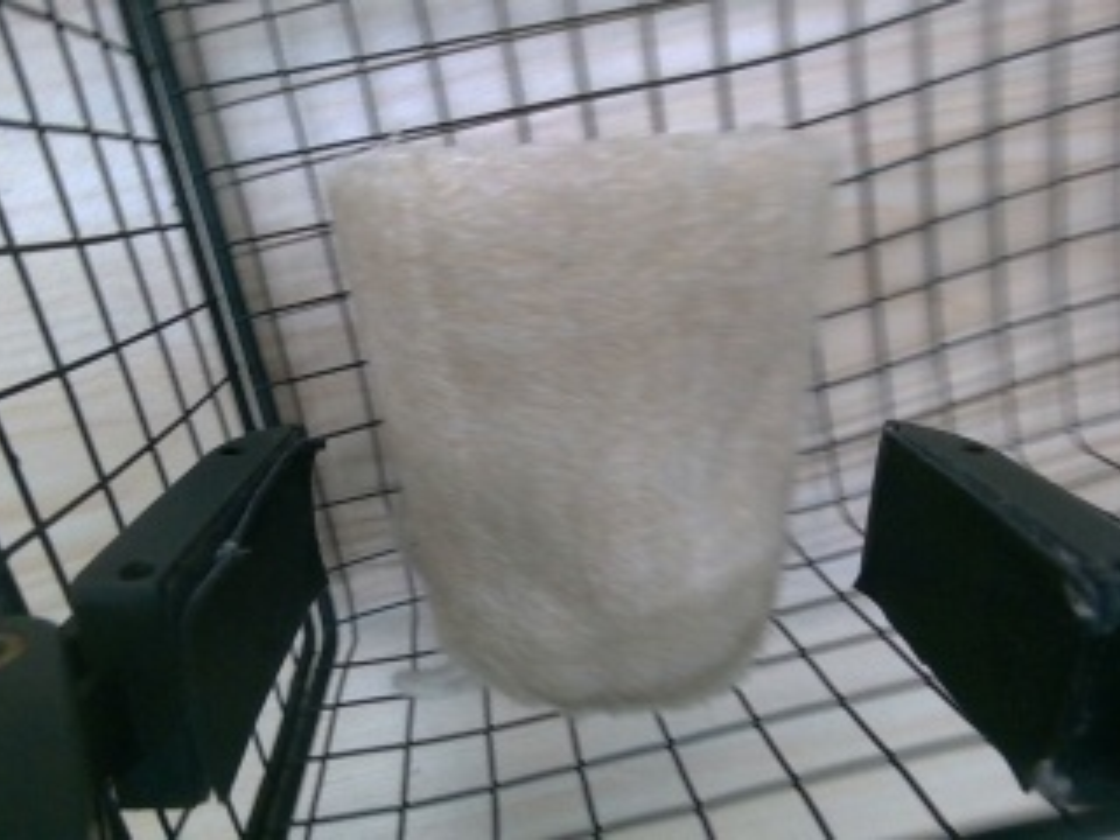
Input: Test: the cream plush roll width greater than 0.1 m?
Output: No.
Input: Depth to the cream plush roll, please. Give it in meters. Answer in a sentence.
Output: In this image, the depth of the cream plush roll is roughly 0.080 m.
